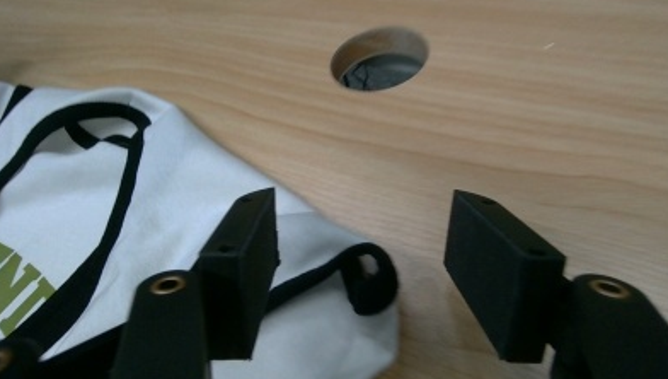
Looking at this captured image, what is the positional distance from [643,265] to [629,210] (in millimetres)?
18

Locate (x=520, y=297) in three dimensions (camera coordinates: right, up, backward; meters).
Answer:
(0.034, -0.020, -0.068)

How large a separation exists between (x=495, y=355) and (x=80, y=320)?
150 mm

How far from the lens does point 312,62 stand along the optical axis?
0.654 feet

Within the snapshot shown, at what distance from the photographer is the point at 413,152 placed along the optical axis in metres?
0.149

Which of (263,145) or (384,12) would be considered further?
(384,12)

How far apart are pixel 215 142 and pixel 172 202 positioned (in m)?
0.036

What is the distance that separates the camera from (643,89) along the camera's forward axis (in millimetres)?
139

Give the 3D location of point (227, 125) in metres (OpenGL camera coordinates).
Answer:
(-0.054, 0.032, -0.188)

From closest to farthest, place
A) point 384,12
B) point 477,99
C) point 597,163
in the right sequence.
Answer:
point 597,163 < point 477,99 < point 384,12

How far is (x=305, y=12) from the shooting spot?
0.229 metres

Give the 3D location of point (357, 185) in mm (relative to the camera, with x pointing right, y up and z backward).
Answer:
(9, 2, -147)

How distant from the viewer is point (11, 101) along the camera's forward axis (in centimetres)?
24.9

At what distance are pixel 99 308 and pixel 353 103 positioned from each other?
0.136 meters

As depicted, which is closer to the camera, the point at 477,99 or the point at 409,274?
the point at 409,274

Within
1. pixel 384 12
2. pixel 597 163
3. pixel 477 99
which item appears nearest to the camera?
pixel 597 163

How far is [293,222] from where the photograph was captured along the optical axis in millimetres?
132

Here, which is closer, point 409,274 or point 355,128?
point 409,274

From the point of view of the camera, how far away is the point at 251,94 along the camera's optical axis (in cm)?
19.7

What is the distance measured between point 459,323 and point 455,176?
0.175ft

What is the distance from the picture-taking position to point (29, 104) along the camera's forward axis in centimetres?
23.6

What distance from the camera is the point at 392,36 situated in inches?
7.64

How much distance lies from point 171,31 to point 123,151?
0.113 meters
